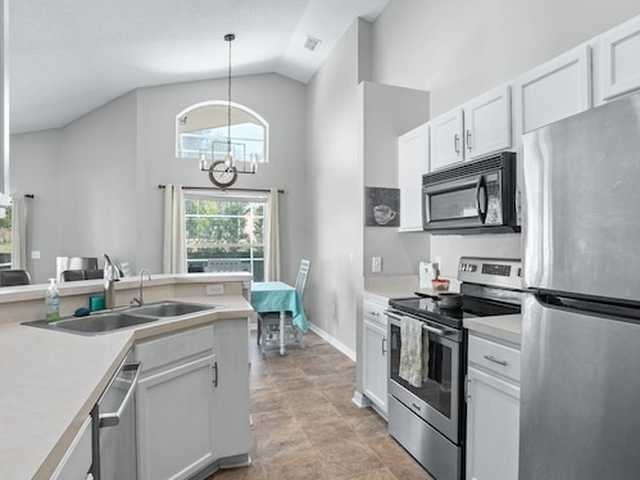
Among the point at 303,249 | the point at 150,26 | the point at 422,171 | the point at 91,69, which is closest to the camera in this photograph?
the point at 422,171

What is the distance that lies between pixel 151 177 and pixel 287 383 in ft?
12.6

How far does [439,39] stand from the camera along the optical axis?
352cm

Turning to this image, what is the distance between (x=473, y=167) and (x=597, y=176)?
3.91 feet

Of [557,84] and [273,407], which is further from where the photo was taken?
[273,407]

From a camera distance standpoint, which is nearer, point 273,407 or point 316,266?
point 273,407

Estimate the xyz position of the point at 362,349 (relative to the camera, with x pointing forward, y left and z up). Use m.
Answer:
(3.23, -0.33, -0.86)

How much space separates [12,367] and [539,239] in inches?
67.0

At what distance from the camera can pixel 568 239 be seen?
4.06 ft

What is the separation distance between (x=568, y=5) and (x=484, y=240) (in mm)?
1439

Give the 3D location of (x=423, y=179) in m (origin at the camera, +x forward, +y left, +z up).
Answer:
(2.82, -0.71, 0.41)

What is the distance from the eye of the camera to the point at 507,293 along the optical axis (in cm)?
236

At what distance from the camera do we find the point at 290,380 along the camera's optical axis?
12.8 feet

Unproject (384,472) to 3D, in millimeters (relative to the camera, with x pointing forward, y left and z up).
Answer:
(2302, -362, -1307)

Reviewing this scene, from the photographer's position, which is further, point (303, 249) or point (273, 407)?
point (303, 249)

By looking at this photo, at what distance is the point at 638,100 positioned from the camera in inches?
41.4

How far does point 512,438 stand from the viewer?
1680 millimetres

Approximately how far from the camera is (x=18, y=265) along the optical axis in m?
6.73

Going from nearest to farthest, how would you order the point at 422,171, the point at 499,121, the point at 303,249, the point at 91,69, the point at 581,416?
the point at 581,416
the point at 499,121
the point at 422,171
the point at 91,69
the point at 303,249

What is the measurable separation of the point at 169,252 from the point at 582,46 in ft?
18.0

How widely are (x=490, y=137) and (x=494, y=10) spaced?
1206 mm

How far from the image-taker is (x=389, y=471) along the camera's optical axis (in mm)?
2312

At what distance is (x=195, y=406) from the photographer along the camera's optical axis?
2122mm
